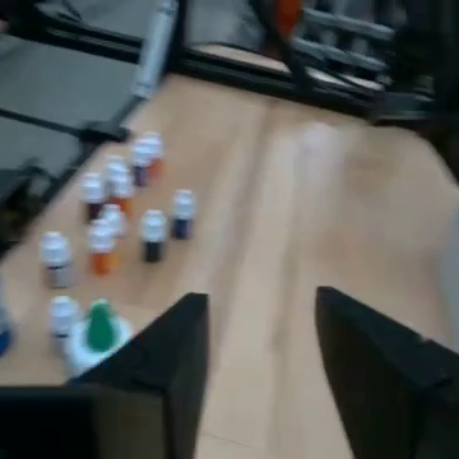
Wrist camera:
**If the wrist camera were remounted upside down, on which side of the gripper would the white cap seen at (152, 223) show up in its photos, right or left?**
right

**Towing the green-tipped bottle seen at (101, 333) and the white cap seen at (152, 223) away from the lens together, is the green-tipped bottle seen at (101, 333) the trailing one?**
yes

